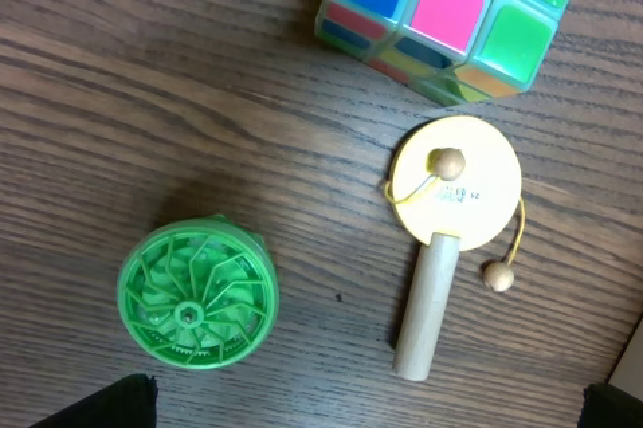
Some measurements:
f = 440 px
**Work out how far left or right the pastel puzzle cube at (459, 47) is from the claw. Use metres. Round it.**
Right by 0.02 metres.

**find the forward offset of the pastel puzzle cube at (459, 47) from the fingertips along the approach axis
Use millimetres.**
Around 43 millimetres.

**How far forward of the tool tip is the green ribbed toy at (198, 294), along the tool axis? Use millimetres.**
Around 48 millimetres.

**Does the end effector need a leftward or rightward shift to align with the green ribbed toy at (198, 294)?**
Left.

